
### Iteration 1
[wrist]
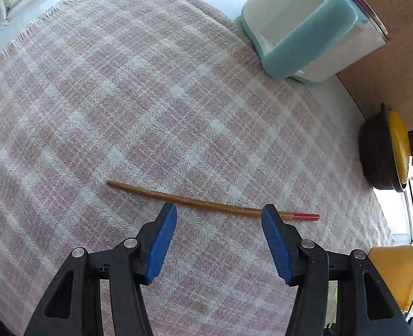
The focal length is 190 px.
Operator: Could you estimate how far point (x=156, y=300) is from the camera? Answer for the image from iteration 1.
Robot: about 5.0 inches

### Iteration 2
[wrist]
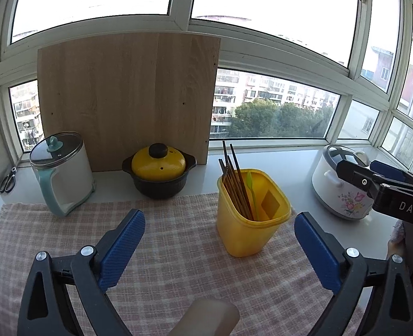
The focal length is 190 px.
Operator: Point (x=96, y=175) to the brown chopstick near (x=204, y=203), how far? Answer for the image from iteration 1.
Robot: about 3.5 inches
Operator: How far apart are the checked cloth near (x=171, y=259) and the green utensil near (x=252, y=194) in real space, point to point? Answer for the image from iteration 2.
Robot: about 8.7 inches
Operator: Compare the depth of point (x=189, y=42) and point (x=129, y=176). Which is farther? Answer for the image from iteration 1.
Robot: point (x=189, y=42)
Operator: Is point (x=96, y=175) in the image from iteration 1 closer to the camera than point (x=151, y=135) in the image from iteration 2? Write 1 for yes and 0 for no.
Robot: 1
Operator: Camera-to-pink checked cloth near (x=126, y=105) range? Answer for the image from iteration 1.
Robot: about 5.6 inches
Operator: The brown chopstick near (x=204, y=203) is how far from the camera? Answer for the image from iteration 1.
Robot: about 5.9 inches
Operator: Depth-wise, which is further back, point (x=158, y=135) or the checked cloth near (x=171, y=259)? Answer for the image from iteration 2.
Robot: point (x=158, y=135)
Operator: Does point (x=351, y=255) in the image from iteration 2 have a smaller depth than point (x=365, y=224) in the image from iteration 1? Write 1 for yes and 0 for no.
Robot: 1
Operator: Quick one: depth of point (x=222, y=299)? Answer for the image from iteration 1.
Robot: about 5.7 inches
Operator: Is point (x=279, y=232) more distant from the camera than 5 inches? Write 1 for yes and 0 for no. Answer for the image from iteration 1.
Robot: 0
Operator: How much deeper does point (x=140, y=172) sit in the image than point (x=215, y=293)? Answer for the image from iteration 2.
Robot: about 5.5 inches
